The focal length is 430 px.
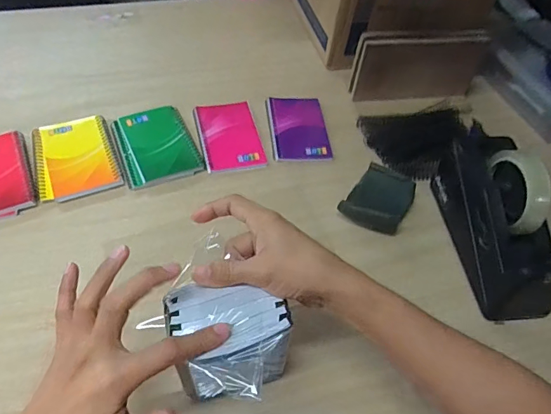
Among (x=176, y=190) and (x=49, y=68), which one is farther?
(x=49, y=68)

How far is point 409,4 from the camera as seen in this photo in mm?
695

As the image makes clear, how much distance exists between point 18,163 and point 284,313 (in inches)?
17.03

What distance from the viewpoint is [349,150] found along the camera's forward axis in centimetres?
62.6

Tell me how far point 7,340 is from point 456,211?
52.8 cm

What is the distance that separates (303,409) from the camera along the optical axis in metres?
0.407

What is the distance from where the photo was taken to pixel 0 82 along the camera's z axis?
26.31 inches

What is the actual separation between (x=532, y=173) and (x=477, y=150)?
0.073 metres

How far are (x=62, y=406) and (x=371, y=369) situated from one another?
10.99 inches

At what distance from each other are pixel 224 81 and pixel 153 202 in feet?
0.856

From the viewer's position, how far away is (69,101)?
65.4cm

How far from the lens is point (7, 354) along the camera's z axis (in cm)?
43.3

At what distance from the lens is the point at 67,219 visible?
1.715 feet

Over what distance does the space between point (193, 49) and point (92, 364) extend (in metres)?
0.599

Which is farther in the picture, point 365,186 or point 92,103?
point 92,103

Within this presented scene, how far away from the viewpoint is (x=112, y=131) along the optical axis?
23.66 inches

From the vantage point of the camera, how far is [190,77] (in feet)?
2.305

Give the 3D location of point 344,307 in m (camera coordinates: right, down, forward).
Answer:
(0.052, 0.076, 0.323)

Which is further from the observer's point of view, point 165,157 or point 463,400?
point 165,157

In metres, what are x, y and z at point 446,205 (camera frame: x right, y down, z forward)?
(0.219, -0.002, 0.548)

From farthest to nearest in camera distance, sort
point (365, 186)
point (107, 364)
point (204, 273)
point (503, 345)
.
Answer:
point (365, 186) > point (503, 345) > point (204, 273) > point (107, 364)

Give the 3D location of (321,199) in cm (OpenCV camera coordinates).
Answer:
(6.1, -1.1, 57.2)

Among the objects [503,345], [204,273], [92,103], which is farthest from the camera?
[92,103]
